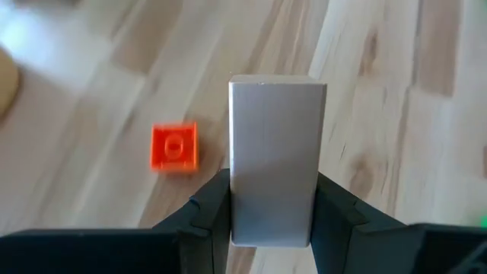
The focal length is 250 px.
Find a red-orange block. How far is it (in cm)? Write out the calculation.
Position in the image: (174, 146)
Endpoints: (174, 123), (174, 173)
Apparent size = 173 - 123 = 50 px
Actual size ~ 3.6 cm
Distance from the camera = focal length * actual size / apparent size = 250 * 3.6 / 50 = 18.0 cm
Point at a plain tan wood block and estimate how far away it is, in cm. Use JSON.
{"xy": [278, 155], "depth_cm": 8.1}
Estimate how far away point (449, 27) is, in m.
0.241
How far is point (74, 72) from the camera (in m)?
0.211
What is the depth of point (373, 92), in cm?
21.8
